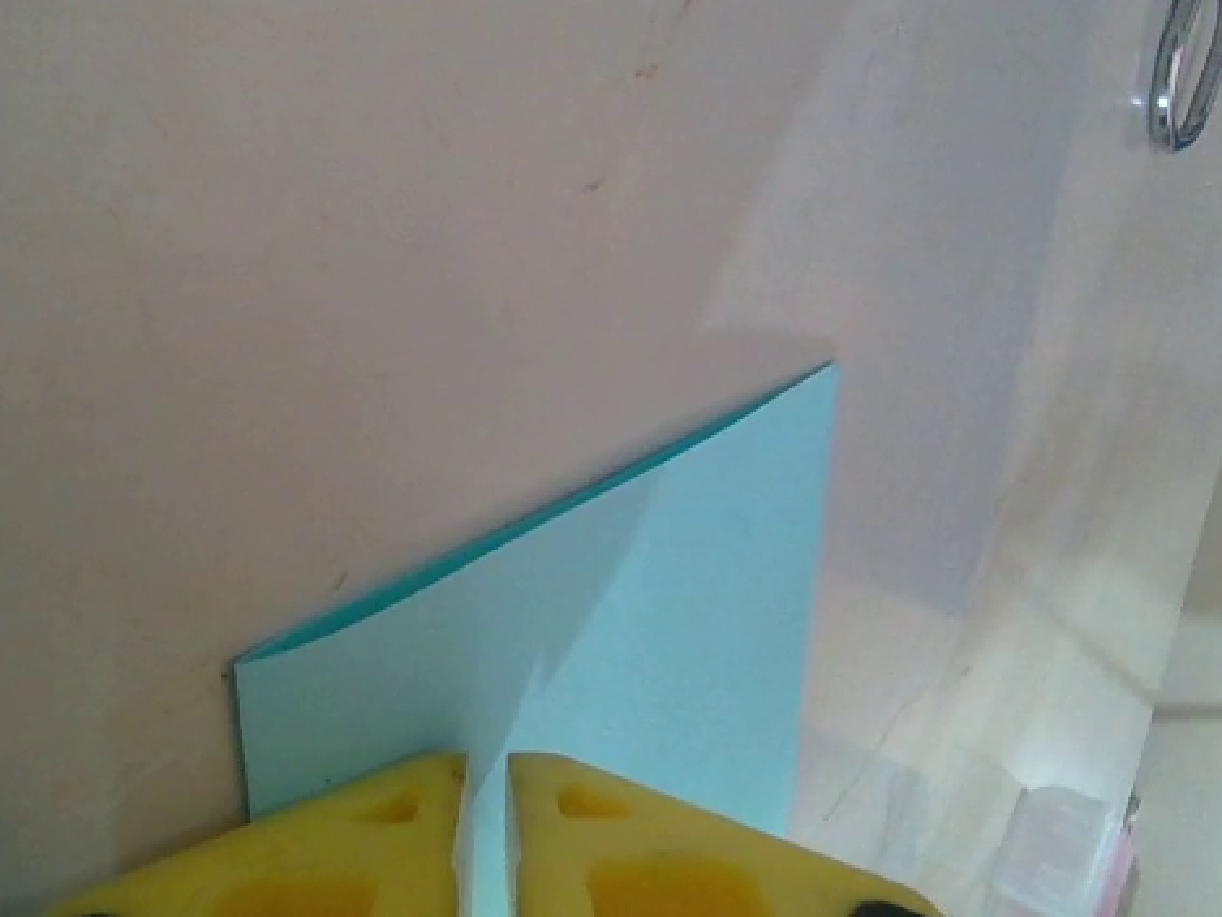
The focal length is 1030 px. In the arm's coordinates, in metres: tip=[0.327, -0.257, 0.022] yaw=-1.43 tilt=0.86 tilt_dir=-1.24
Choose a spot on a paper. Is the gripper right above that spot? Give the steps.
Paper: pixel (689, 582)
Going straight down, the gripper lands at: (448, 783)
Offset right in the image: about 0.040 m
Offset up in the image: about 0.006 m
Image right, in the arm's axes = (cos(yaw), sin(yaw)) = (cos(-1.43), sin(-1.43)) = (0.140, -0.990)
Image up, in the arm's axes = (-sin(yaw), cos(yaw)) = (0.990, 0.140)
Move = offset right * image right + offset up * image up = 0.040 * (0.140, -0.990) + 0.006 * (0.990, 0.140) = (0.012, -0.039) m
Goal = tip + move = (0.327, -0.257) + (0.012, -0.039) = (0.339, -0.296) m
Length of the move = sqrt(0.012^2 + (-0.039)^2) = 0.041 m
Lined up (within 0.02 m)? 0.041 >= 0.02, so no
